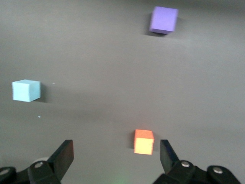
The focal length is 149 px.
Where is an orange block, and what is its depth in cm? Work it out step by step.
Location: (143, 141)
Edges: (143, 154), (145, 130)
Size in the image = sqrt((145 - 143)^2 + (154 - 130)^2) = 24 px
Real size ≈ 8.5 cm
Depth = focal length * real size / size in the image = 149 * 8.5 / 24 = 52.8 cm
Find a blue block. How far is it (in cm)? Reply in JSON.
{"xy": [26, 90], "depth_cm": 49.3}
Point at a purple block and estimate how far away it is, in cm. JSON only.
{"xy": [164, 19], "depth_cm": 42.6}
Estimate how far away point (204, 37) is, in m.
0.482
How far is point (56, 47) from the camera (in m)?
0.512
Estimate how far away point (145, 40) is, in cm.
49.3
